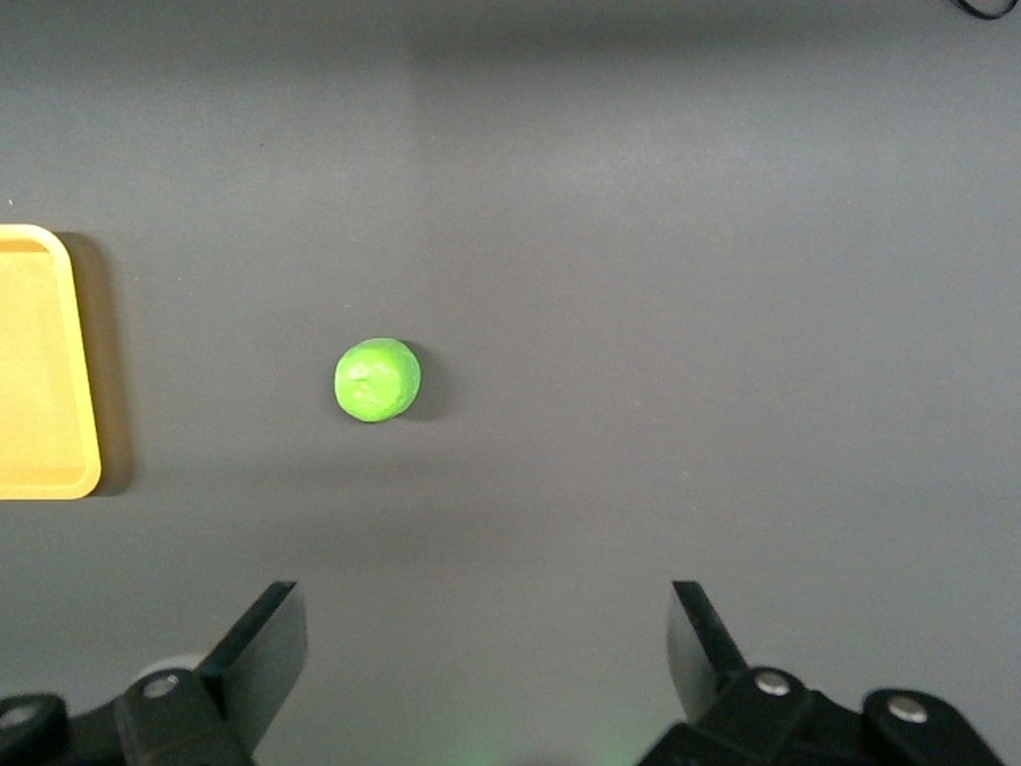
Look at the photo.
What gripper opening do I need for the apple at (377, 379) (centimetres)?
The apple at (377, 379) is roughly 7.7 centimetres across.

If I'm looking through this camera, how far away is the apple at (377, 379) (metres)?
The apple at (377, 379) lies at roughly 0.535 metres from the camera.

